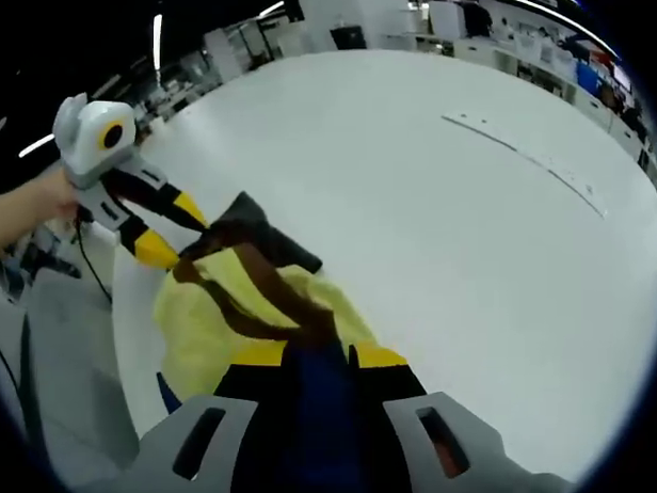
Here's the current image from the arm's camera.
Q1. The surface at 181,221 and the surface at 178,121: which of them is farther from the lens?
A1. the surface at 178,121

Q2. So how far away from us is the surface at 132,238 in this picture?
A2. around 14.2 cm

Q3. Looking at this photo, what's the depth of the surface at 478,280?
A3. around 14.0 cm

